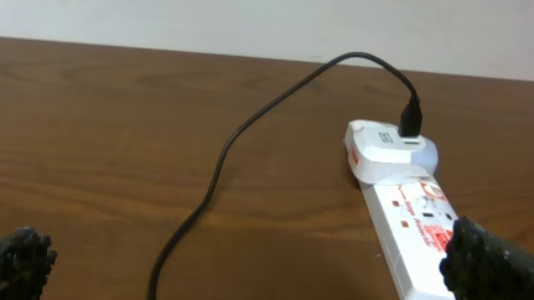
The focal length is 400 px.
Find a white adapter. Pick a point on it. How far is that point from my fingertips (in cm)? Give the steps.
Where the fingertips would meet: at (236, 265), depth ≈ 9.5 cm
White adapter: at (393, 161), depth ≈ 32.4 cm
Ahead = object depth - fingertip depth = 32.4 - 9.5 = 22.9 cm
Right of the fingertips ≈ 12.7 cm
Down from the fingertips ≈ 0.1 cm
Total distance = sqrt(ahead^2 + right^2 + down^2) = sqrt(22.9^2 + 12.7^2 + 0.1^2) = 26.2 cm
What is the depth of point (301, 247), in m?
0.307
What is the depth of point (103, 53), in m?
0.592
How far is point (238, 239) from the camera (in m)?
0.309
